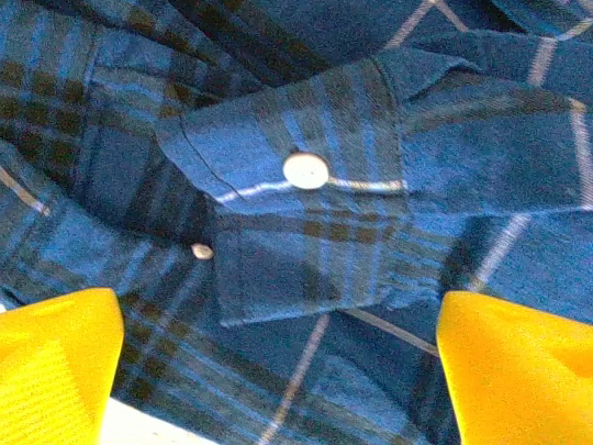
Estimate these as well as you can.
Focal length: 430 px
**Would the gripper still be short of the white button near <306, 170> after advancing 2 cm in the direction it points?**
yep

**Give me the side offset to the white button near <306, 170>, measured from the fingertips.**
0.7 cm right

